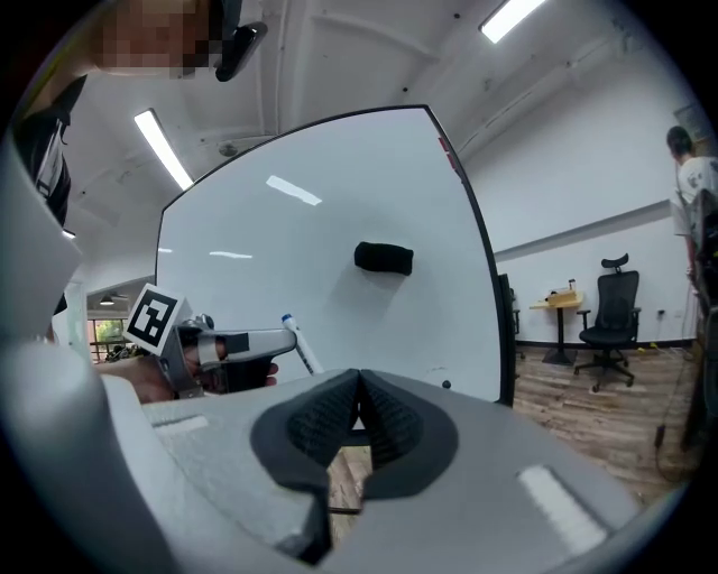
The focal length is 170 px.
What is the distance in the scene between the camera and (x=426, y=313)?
34.8 cm

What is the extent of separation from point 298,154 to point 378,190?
27.6cm

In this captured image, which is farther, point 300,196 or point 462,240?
point 300,196

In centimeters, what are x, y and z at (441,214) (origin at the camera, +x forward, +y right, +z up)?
(35.7, 18.9, 16.7)

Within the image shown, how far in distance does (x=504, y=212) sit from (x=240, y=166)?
301.6cm

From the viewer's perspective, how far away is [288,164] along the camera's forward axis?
0.41 meters

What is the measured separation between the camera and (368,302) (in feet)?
1.18

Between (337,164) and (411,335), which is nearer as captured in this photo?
(411,335)

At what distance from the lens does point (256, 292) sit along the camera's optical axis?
0.39 metres

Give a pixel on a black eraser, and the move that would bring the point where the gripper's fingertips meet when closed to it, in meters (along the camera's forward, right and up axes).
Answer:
[384,259], offset (0.220, 0.053, 0.105)

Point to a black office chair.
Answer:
[611, 309]

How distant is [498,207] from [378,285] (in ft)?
9.41

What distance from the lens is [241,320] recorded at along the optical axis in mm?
388

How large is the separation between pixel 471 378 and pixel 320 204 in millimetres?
556

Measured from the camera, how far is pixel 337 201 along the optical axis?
1.258 feet

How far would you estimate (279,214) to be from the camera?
15.62 inches

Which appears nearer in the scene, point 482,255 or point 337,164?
point 482,255

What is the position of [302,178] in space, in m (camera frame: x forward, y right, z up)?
(0.398, -0.157, 0.289)

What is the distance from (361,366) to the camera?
35.2 centimetres
